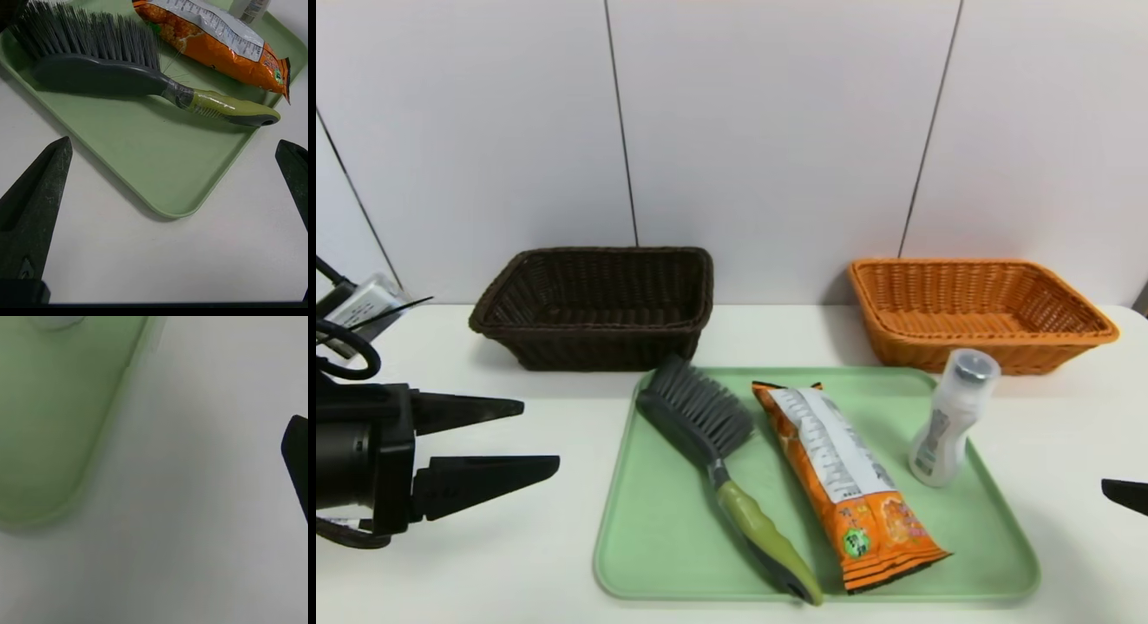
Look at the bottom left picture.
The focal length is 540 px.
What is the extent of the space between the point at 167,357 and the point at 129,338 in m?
0.02

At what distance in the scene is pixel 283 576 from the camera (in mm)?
255

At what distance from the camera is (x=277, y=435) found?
10.57 inches

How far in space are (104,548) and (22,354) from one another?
0.11m

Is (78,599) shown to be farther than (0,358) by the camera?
No

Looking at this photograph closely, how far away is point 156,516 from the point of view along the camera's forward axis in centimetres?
26.0

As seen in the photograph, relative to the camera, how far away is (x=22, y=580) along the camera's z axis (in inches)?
9.97

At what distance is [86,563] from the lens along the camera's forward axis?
10.04 inches

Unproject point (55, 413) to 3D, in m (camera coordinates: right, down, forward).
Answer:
(-0.049, -0.028, 0.269)

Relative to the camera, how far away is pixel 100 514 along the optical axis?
10.24 inches

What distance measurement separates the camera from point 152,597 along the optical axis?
0.25 m

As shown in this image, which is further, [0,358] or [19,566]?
[0,358]

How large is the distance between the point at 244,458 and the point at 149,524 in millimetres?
53

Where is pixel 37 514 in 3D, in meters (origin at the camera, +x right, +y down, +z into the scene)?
(-0.056, 0.022, 0.258)

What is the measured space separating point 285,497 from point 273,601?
46 millimetres

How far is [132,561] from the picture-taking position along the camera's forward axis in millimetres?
255

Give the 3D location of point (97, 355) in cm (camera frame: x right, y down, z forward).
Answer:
(-2.9, -5.8, 27.5)

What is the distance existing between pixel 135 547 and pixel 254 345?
0.11 meters

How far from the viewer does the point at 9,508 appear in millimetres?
258

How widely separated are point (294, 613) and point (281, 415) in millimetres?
89
